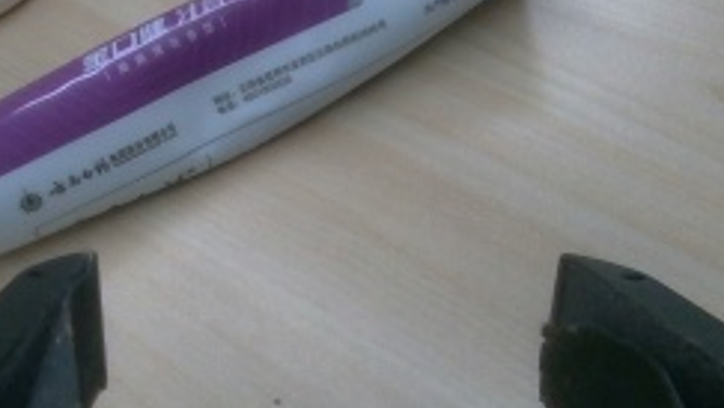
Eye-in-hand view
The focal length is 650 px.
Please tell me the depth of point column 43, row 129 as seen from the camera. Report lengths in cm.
13.3cm

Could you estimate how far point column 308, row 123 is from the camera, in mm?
174mm

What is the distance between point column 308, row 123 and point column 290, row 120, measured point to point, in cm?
1.0cm

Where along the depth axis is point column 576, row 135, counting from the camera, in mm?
175mm

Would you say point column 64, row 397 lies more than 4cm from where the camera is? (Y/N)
Y

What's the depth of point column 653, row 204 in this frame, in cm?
16.4cm

